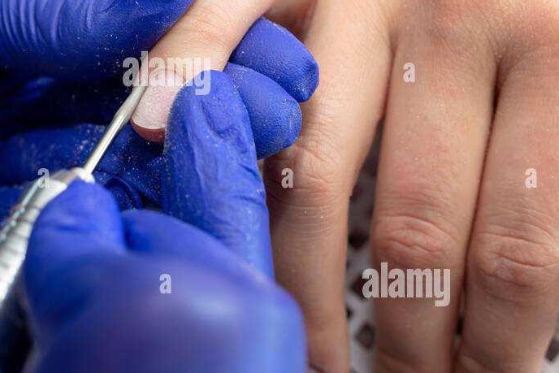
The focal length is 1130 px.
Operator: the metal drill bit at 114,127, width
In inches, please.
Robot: 0.1 inches.
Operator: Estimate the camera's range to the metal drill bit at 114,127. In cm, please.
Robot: 23.5 centimetres.
